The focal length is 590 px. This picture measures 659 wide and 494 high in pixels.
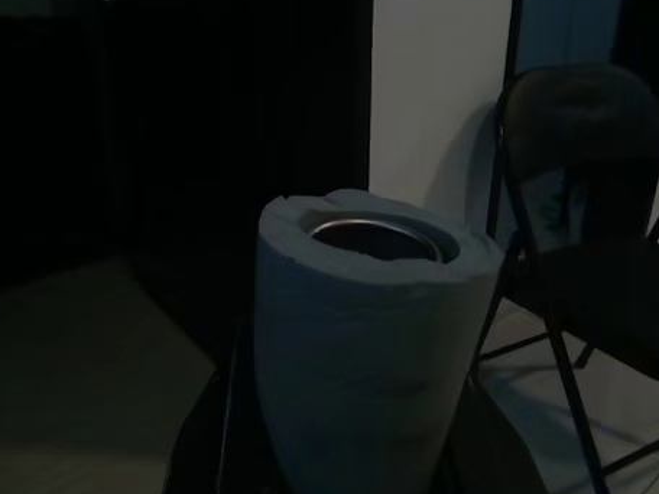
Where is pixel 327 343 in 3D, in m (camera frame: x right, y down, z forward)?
(0.000, 0.010, 0.061)

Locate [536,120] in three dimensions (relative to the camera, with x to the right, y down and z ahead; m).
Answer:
(0.331, -0.205, 0.965)

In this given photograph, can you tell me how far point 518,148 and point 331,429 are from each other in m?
0.941

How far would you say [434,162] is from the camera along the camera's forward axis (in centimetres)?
97.3

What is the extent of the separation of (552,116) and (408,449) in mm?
1009

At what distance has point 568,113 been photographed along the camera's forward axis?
0.997 meters

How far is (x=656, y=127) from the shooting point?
3.573 ft

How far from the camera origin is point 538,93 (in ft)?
3.204

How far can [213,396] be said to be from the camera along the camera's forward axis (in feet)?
0.255

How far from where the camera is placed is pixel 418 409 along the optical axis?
0.212 feet

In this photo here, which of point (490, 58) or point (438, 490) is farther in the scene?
point (490, 58)

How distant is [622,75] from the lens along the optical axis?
1.071m

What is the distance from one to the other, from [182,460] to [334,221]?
36 mm

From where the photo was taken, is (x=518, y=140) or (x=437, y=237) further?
(x=518, y=140)

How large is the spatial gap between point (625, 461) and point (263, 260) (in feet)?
3.448

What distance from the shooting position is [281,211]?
2.97 inches

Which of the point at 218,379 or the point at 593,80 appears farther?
the point at 593,80

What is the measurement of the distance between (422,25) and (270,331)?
86.2cm

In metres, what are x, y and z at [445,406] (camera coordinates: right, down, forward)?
(0.012, 0.017, 0.067)

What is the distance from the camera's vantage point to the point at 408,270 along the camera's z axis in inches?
2.39
